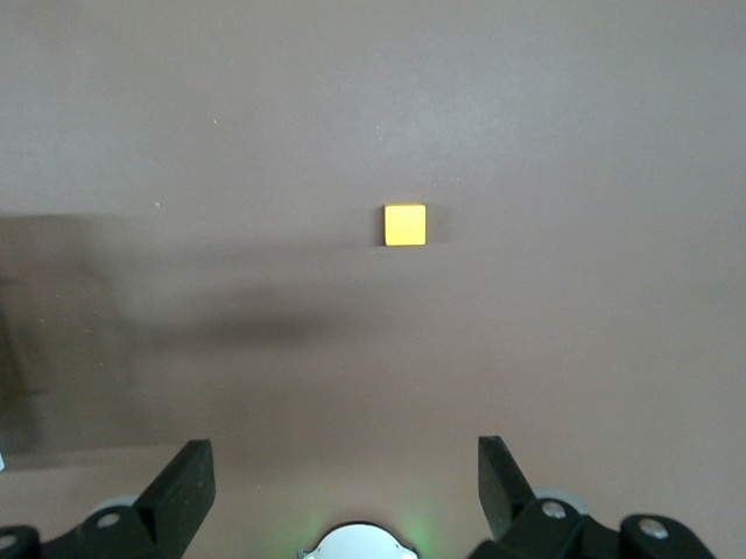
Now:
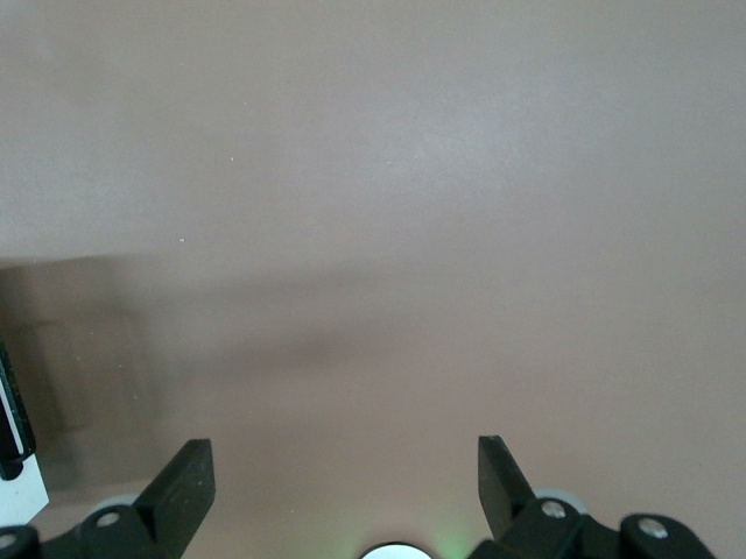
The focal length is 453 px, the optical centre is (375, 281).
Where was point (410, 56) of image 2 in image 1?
[411, 26]
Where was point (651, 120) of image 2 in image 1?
[652, 115]
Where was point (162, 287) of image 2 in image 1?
[135, 251]
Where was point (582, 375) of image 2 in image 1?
[558, 369]
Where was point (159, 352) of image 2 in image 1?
[128, 319]
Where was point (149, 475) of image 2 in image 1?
[114, 444]
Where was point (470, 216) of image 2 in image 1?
[460, 200]
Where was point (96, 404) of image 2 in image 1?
[59, 369]
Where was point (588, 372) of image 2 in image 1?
[565, 366]
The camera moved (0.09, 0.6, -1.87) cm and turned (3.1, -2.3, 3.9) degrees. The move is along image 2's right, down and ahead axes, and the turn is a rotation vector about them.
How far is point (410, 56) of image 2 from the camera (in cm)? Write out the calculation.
Same point in image 1: (411, 26)
Lens distortion: small
Corrected for the turn = (411, 26) rotated by (-3.1, 2.3, -3.9) degrees = (412, 54)
Disparity in x = 412 - 410 = 2 px, too small to triangulate
Estimated depth ~ 59.7 cm
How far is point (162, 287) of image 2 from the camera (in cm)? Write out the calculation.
Same point in image 1: (135, 251)
Lens distortion: small
Corrected for the turn = (135, 251) rotated by (-3.1, 2.3, -3.9) degrees = (157, 291)
Disparity in x = 157 - 162 = -5 px, too small to triangulate
Estimated depth ~ 66.2 cm
